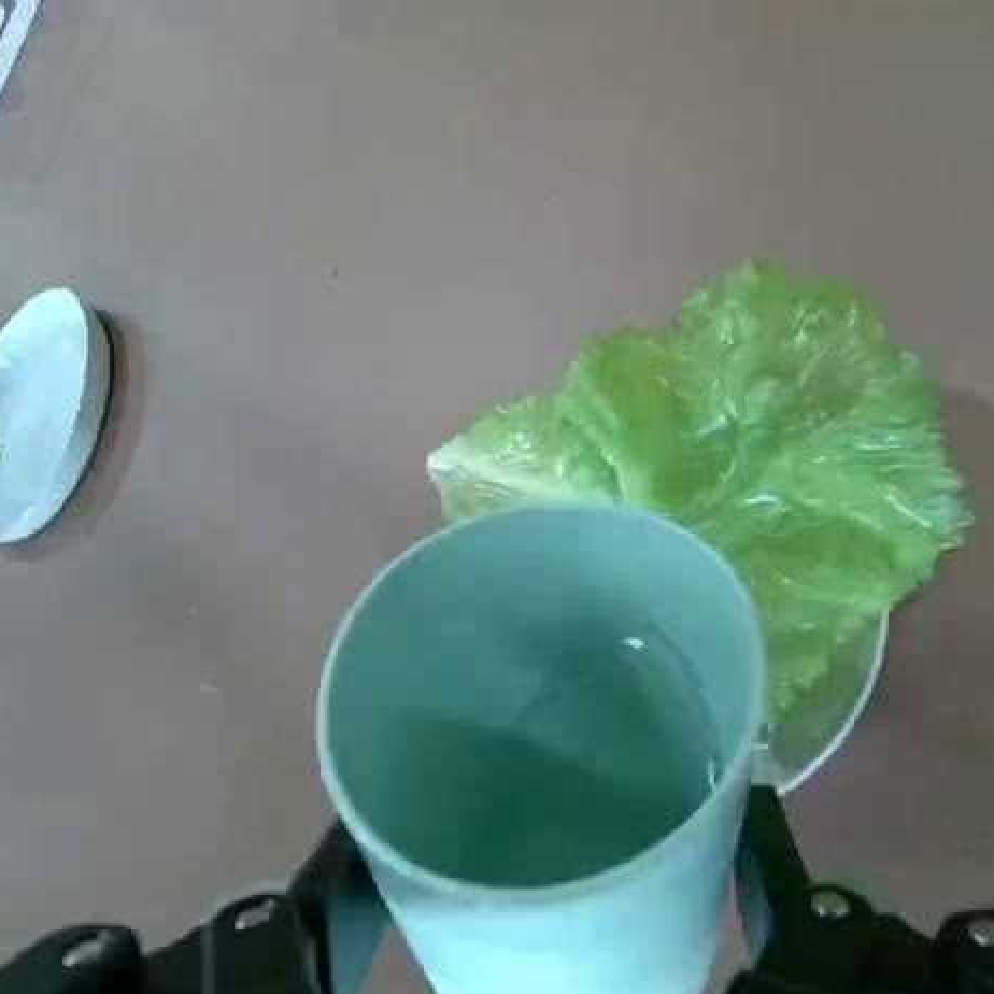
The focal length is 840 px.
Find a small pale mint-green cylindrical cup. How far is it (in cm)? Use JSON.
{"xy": [538, 704], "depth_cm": 16.1}
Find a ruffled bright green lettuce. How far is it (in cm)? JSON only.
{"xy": [769, 420], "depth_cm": 22.4}
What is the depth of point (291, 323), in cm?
45.3
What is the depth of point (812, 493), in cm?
21.2
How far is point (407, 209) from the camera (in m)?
0.421
